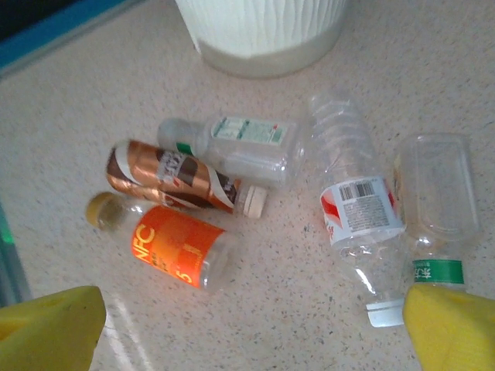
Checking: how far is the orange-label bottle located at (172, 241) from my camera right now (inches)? 10.4
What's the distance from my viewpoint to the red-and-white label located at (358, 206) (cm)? 25.8
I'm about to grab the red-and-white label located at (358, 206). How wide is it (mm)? 60
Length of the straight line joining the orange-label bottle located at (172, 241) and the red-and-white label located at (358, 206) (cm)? 16.3
